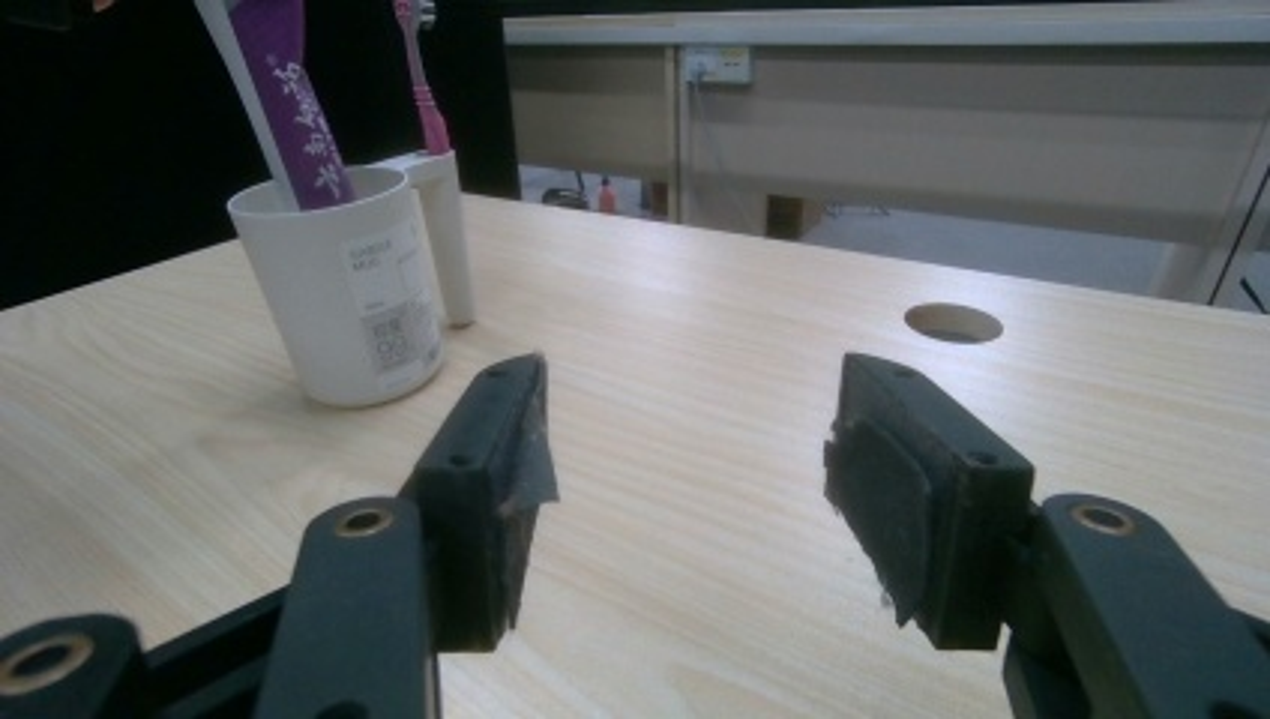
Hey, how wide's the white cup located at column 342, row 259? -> 72 mm
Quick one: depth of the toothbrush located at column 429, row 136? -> 335 mm
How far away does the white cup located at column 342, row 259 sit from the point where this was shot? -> 271 mm
